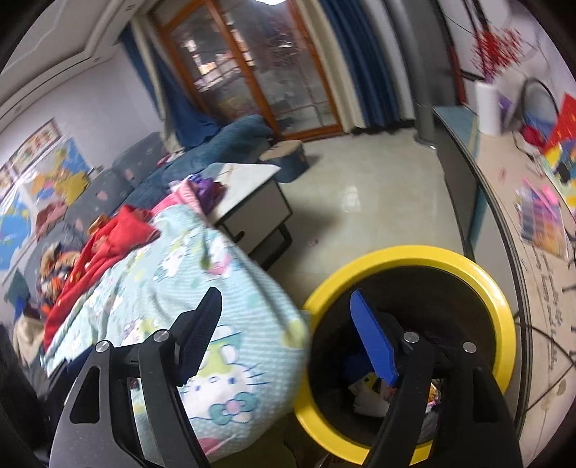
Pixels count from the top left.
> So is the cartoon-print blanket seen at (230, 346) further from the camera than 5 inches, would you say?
Yes
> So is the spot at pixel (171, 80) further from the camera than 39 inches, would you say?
Yes
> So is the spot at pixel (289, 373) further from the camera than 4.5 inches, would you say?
Yes
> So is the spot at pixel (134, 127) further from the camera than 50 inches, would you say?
Yes
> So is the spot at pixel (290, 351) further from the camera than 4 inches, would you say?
Yes
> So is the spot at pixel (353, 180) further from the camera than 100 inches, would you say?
No
